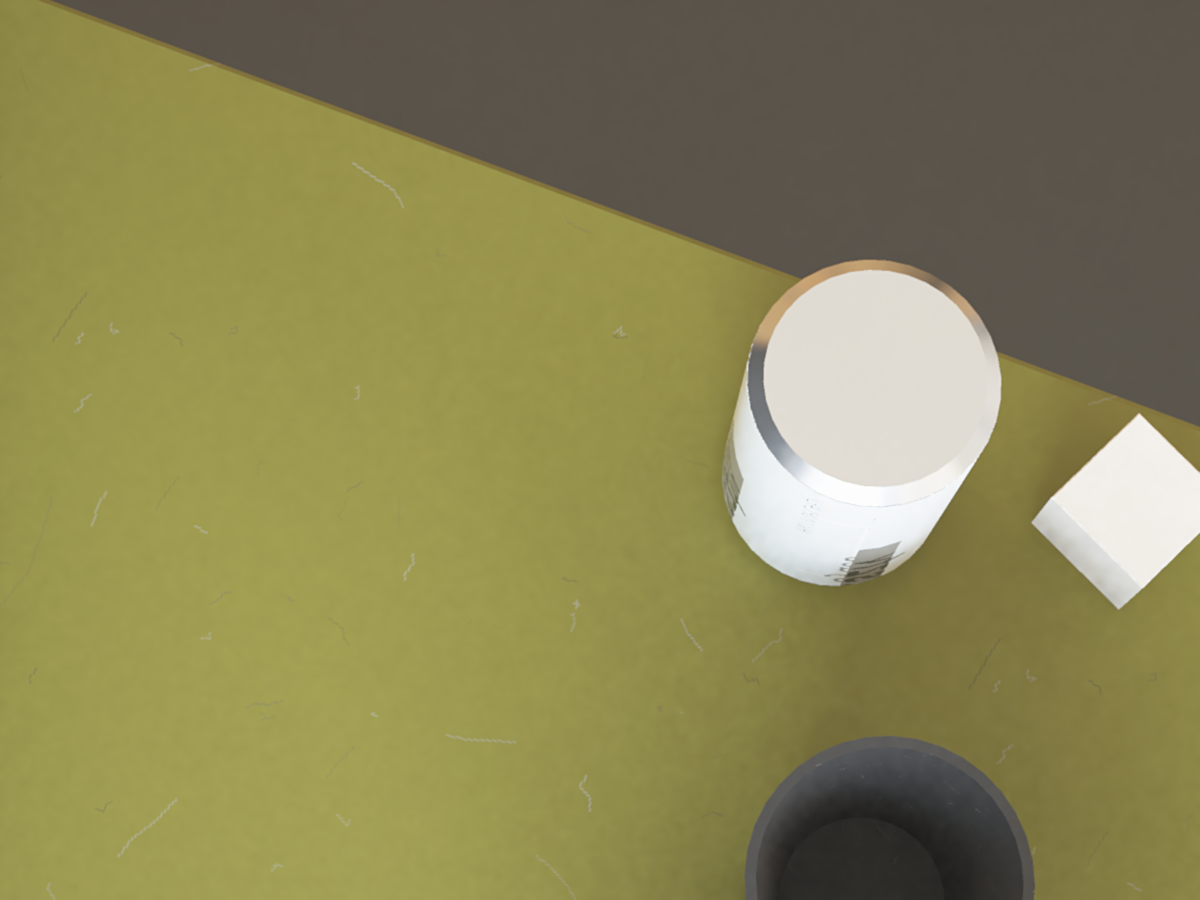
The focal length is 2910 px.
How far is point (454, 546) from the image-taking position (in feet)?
2.830

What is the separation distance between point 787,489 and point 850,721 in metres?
0.115

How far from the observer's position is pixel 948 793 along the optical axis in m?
0.794

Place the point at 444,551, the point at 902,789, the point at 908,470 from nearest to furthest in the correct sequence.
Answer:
1. the point at 908,470
2. the point at 902,789
3. the point at 444,551

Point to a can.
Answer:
[857, 420]

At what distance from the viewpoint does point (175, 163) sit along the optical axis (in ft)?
2.913

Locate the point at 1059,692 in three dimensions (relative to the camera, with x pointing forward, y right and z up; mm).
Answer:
(856, 135, -71)

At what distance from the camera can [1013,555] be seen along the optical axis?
86.5 centimetres

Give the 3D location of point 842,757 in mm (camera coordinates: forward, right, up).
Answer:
(777, 65, -82)

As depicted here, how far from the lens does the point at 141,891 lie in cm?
83.8

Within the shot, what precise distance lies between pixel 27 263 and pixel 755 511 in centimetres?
23.8

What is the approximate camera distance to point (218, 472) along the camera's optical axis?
2.843 ft

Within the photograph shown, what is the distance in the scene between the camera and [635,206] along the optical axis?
5.371 feet

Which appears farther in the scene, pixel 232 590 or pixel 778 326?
pixel 232 590

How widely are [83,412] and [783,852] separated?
0.807 ft

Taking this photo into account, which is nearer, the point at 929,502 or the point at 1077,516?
the point at 929,502

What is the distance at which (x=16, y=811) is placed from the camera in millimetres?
843

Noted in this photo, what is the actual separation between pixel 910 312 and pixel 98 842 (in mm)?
284
